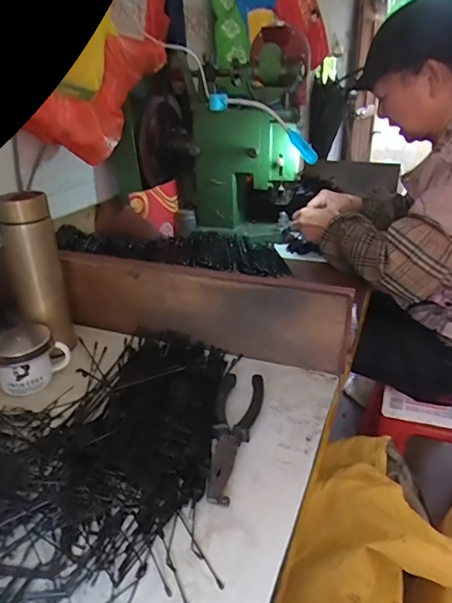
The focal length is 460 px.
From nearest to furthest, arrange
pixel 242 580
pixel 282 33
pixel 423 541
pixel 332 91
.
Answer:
pixel 242 580
pixel 423 541
pixel 282 33
pixel 332 91

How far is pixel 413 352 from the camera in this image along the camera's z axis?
88.5 centimetres

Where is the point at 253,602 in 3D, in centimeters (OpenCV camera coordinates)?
(2.0, 22.1, 33.5)

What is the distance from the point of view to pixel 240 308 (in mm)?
598

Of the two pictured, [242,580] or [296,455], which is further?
[296,455]

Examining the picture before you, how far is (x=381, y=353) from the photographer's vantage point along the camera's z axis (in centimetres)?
90.2

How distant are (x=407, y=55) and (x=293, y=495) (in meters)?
0.729

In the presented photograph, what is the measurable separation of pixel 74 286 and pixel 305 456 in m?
0.421

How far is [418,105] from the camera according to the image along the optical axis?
2.732ft

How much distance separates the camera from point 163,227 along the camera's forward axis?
3.555 ft

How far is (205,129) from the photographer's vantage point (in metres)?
1.004

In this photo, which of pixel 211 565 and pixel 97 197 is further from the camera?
pixel 97 197

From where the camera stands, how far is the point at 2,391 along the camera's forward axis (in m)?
0.572

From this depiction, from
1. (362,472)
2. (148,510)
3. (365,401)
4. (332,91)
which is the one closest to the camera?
(148,510)

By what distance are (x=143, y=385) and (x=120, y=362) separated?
0.097m

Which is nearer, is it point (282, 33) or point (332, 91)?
point (282, 33)

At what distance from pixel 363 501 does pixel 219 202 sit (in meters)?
0.686

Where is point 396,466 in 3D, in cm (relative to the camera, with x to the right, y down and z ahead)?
(33.9, 32.8, 90.9)

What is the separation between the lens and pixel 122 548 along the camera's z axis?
0.374m

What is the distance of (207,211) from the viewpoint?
1092 millimetres

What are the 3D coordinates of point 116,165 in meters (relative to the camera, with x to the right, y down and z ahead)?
(-0.234, -0.290, 0.974)

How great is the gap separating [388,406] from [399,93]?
61.4cm

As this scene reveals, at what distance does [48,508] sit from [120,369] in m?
0.214
